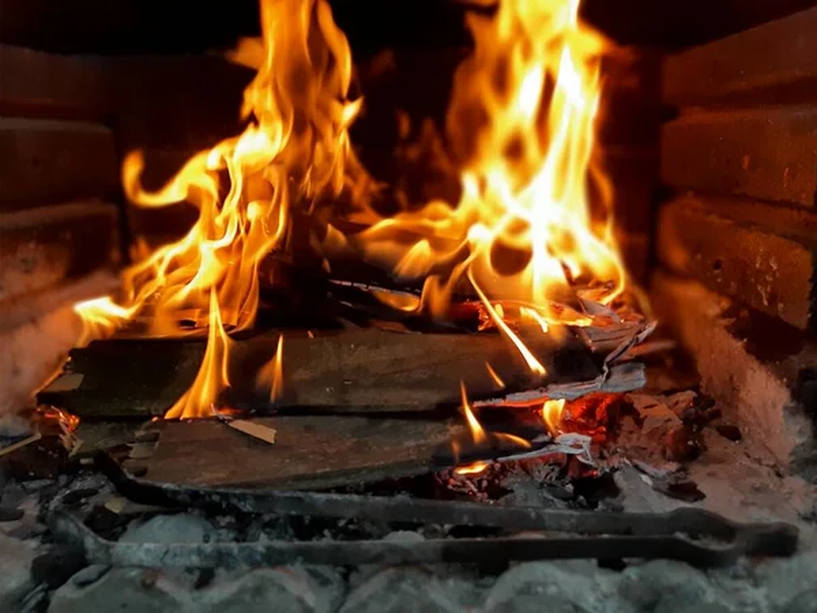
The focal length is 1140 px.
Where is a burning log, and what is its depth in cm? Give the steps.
Location: (322, 371)
Edges: (40, 395), (616, 379)
Span in the image = √((616 - 40)² + (395 - 379)²) = 576 px
Actual span ≈ 38.0 cm
Depth = focal length × actual span / span in the image = 1140 × 38.0 / 576 = 75.2 cm
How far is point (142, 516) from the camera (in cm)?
69.2
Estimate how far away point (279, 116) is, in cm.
95.4
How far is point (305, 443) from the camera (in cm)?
71.8
